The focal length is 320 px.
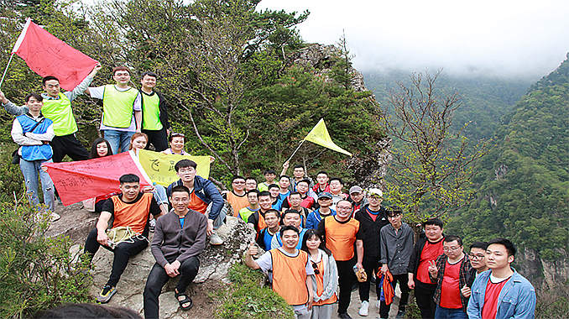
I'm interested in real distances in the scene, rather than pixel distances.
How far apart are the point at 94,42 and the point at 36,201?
1126cm

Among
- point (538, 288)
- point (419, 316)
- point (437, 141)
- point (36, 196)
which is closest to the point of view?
point (36, 196)

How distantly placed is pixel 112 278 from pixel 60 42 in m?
5.06

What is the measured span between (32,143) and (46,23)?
13232mm

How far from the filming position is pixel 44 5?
1570cm

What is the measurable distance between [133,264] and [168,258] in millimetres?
1130

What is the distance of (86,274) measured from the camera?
3971 mm

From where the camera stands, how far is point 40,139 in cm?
533

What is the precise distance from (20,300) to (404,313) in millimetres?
5949

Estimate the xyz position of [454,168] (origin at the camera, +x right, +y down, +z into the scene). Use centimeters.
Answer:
(472, 24, 877)

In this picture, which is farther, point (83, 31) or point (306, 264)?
point (83, 31)

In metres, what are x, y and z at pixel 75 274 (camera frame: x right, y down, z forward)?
(-2.51, 1.39, 3.80)

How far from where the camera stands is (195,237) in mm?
4391

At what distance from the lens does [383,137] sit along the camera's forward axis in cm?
1642

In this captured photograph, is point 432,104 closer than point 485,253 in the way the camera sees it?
No

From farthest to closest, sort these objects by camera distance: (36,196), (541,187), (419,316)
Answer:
(541,187) → (419,316) → (36,196)

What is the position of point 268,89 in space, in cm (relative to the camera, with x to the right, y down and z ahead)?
(-75, -340, 1530)

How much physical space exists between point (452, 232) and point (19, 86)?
1682 inches

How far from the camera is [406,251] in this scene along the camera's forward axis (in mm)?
5539

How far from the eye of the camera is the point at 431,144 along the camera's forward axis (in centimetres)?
888

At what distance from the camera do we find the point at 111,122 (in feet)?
20.5

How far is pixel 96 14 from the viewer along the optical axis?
14.5 m

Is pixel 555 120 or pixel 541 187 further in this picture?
pixel 555 120
